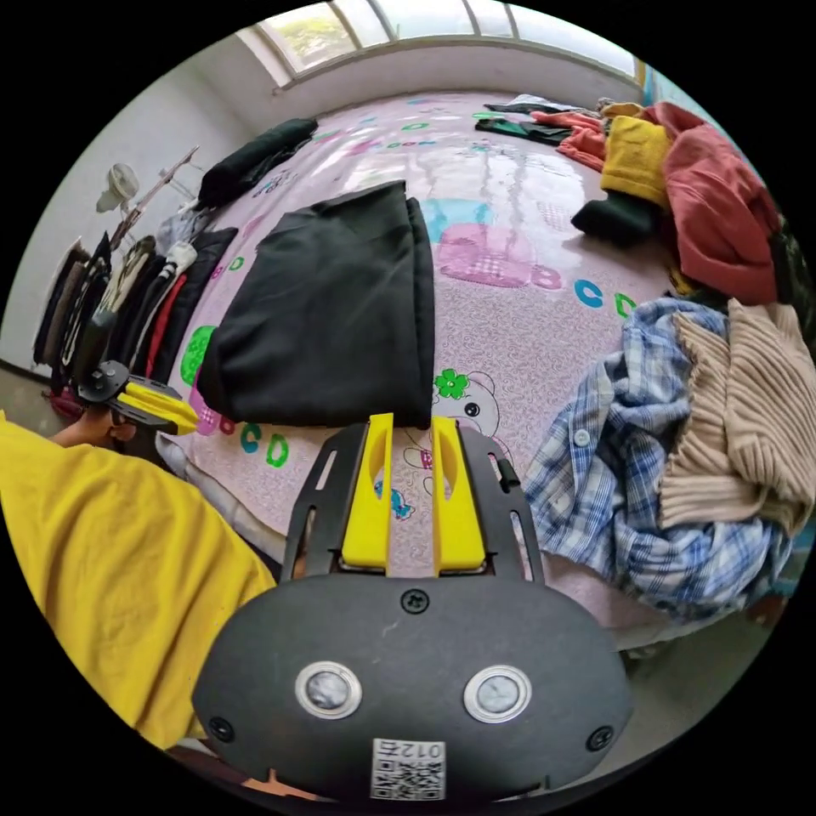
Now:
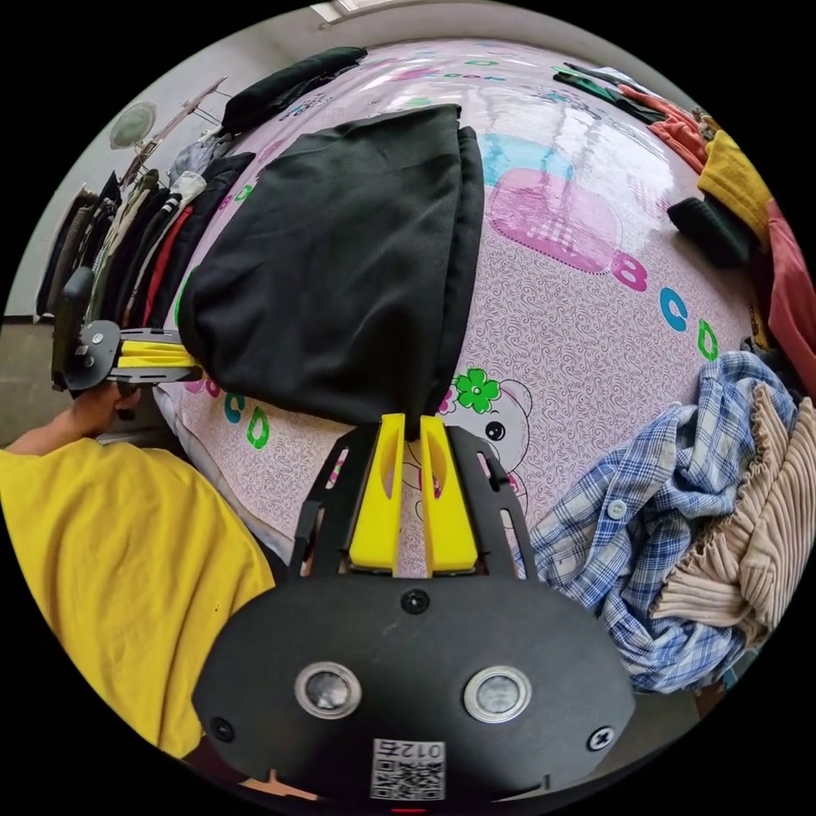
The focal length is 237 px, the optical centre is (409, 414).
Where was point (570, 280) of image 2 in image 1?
[502, 295]
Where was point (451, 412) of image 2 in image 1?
[436, 403]
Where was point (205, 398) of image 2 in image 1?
[218, 438]
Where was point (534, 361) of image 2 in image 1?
[488, 356]
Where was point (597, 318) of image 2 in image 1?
[526, 316]
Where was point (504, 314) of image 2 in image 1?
[459, 329]
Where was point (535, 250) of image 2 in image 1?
[473, 282]
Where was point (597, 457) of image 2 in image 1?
[556, 411]
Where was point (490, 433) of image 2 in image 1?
[468, 411]
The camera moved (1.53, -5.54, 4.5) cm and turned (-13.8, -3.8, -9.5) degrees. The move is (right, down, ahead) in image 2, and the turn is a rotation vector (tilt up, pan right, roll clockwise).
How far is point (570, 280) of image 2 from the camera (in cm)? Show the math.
In image 1: (502, 295)
Lens distortion: too large to triangulate
Estimated depth ≈ 13.9 cm
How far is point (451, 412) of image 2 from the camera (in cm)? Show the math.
In image 1: (436, 403)
Lens distortion: small
Corrected for the turn = (436, 403) rotated by (13.8, 3.8, 9.5) degrees = (460, 350)
Shift in y = 350 - 412 = -62 px
Pixels from centre = 350 - 414 = -64 px
Depth = (focal length · move down - pixels from centre · move ahead) / shift = (237 · (-5.54) - (-64) · 4.5) / (-62) = (-1312.98 - (-288)) / (-62) = -1024.98 / (-62) = 16.5 cm
